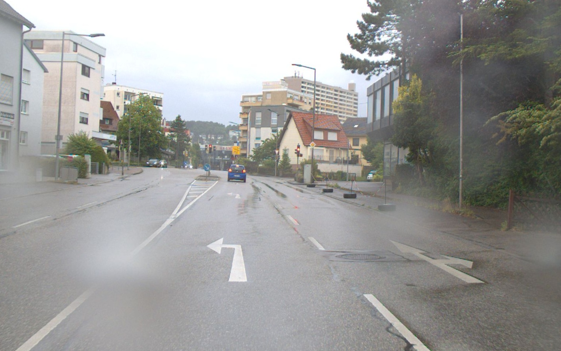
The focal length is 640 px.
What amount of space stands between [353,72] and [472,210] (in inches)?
733

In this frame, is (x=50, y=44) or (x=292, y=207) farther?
(x=50, y=44)

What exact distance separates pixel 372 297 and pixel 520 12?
52.0 ft

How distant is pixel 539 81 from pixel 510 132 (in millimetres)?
2326

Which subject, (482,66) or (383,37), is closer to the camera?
(482,66)

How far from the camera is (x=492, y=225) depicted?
53.5 feet

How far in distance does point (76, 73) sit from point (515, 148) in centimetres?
6337

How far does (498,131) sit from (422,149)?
13347 millimetres

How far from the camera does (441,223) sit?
54.5 ft

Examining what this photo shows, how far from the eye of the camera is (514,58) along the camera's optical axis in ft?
68.9

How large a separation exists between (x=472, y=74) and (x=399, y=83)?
1830cm

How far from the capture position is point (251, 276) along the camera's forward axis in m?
8.76

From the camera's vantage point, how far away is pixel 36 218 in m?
16.0

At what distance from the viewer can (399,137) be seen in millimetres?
30910

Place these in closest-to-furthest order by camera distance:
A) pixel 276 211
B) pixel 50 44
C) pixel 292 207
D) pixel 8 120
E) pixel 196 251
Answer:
pixel 196 251 → pixel 276 211 → pixel 292 207 → pixel 8 120 → pixel 50 44

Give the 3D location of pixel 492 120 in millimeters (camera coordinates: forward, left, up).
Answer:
(20484, -6803, 1669)

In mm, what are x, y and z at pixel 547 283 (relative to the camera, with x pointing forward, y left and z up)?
(8336, -3474, -1338)

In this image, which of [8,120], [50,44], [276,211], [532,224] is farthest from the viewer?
[50,44]

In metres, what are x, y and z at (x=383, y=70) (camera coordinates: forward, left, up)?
(36.76, -5.95, 5.81)

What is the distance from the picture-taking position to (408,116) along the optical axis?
30270 millimetres

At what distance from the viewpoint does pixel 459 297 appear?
24.5 ft

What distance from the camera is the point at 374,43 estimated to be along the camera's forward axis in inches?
1341

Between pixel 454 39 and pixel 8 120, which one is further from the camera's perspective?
pixel 8 120
